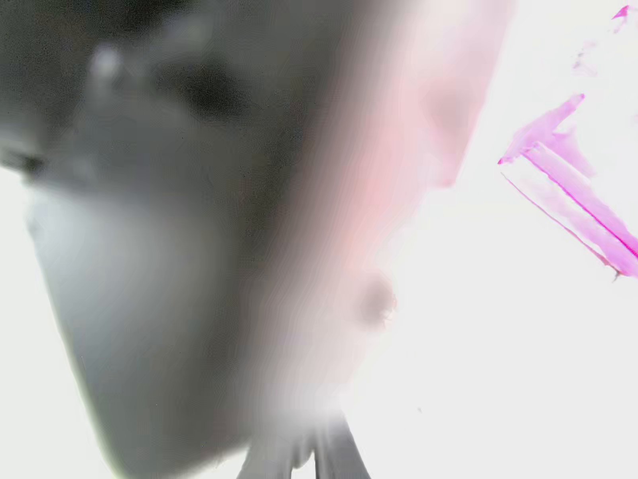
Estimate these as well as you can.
I need to know if the spot at pixel 597,298 is closer than 20 in to the camera. -> yes
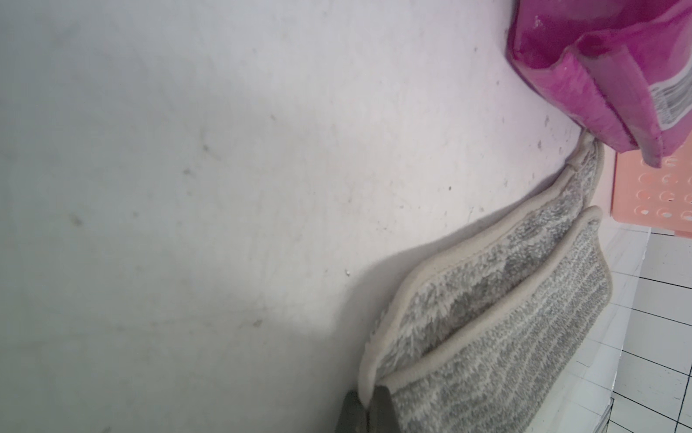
I need to know if the spot at pixel 256,176 is closer than 2 in to the camera. -> no
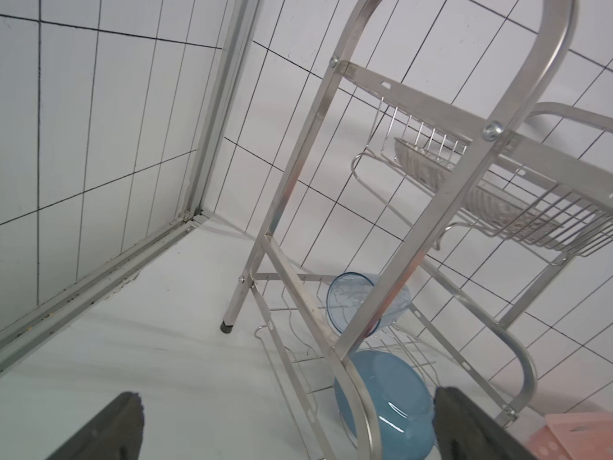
I need to know if the spot at pixel 152,260 is closer than 40 in to the camera. -> yes
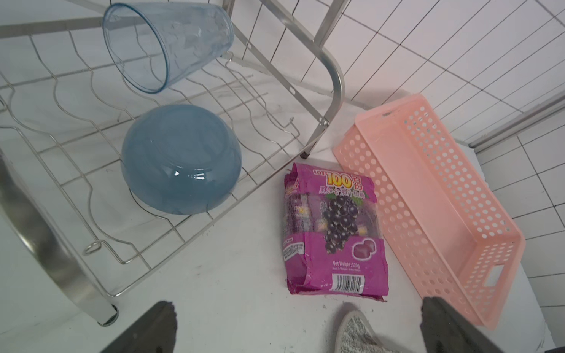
I need to know if the spot at pixel 193,0 is closer than 9 in to the camera. -> no
